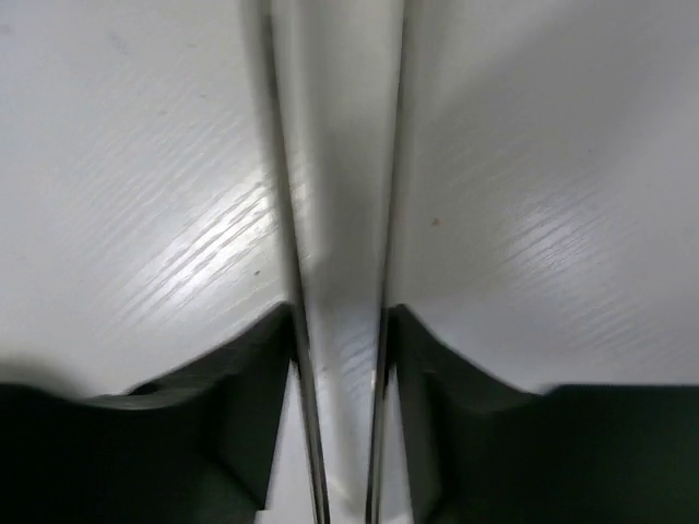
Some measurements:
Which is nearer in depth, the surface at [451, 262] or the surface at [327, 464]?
The surface at [451, 262] is in front.
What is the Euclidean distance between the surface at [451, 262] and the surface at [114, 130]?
That's roughly 0.126 metres.
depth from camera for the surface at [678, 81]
Looks like 0.130 metres.
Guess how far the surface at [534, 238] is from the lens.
About 0.148 metres.
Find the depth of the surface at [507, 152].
I'd estimate 0.140 metres.
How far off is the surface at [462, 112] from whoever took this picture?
0.137 metres or so.
